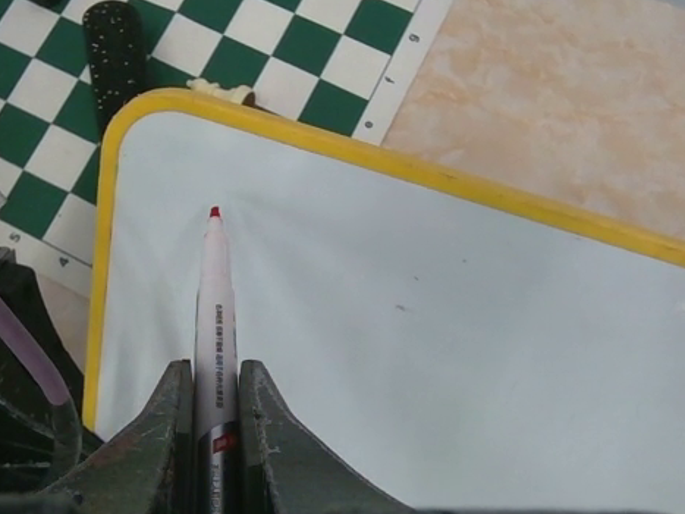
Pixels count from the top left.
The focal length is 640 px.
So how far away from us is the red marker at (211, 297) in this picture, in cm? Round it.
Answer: 14 centimetres
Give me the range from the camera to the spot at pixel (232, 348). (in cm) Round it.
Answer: 13 centimetres
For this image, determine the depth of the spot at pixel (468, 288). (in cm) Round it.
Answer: 21 centimetres
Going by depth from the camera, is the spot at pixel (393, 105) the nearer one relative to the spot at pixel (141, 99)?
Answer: no
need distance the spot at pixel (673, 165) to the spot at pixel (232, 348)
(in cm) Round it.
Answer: 41 centimetres
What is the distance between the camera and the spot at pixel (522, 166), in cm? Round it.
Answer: 44 centimetres
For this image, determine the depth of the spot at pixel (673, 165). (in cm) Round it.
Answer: 46 centimetres
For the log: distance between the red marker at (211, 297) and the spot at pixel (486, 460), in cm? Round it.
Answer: 15 centimetres
